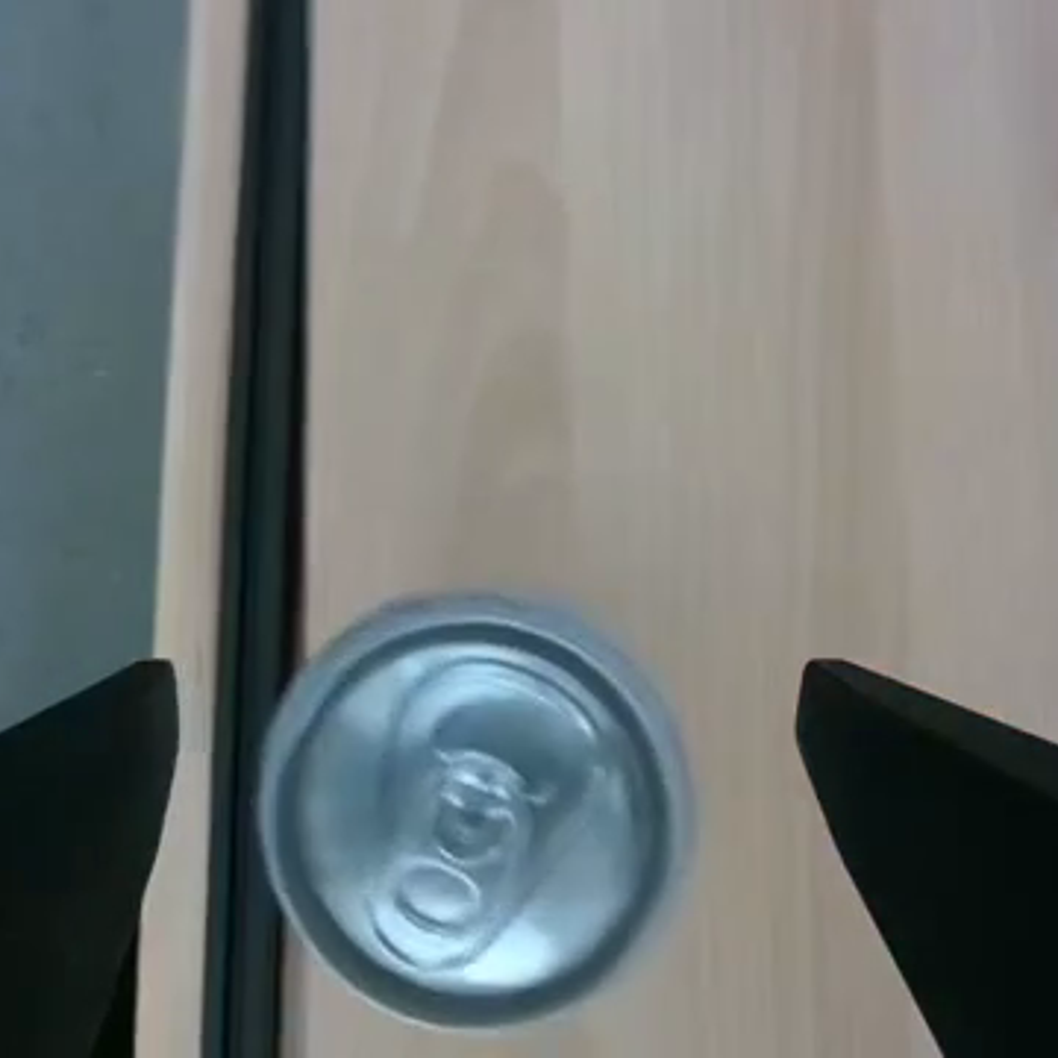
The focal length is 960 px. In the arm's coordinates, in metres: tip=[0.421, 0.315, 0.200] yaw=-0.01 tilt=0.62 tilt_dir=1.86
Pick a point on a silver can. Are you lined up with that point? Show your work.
Silver can: pixel (474, 806)
Going straight down, the gripper lands at: (508, 715)
Gap right in the picture ≈ -0.005 m
Gap up in the picture ≈ -0.012 m
Picture right, in the arm's axes = (cos(yaw), sin(yaw)) = (cos(-0.01), sin(-0.01)) = (1.000, -0.010)
Picture up, in the arm's axes = (-sin(yaw), cos(yaw)) = (0.010, 1.000)
Move = gap right × picture right + gap up × picture up = -0.005 × (1.000, -0.010) + (-0.012) × (0.010, 1.000) = (-0.005, -0.012) m
Target = tip + move = (0.421, 0.315) + (-0.005, -0.012) = (0.416, 0.303) m
Distance to move = √((-0.005)² + (-0.012)²) = 0.013 m
Lined up (within 0.02 m)? 0.013 < 0.02, so yes
